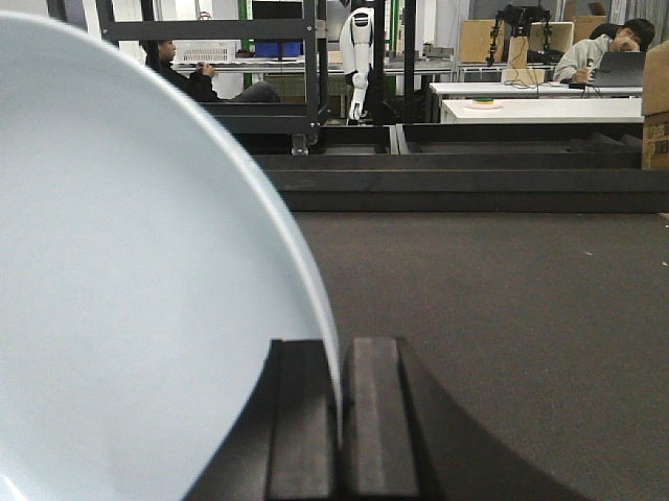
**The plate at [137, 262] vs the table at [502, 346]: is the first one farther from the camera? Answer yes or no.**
No.

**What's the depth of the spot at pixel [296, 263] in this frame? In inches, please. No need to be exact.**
4 inches.

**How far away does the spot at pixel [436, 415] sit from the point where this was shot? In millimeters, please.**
80 millimeters.

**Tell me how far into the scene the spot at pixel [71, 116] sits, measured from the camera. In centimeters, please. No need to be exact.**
13 centimeters.

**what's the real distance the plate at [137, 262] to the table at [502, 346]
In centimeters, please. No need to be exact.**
52 centimeters.

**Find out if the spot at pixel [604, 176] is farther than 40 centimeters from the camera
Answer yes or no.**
Yes.

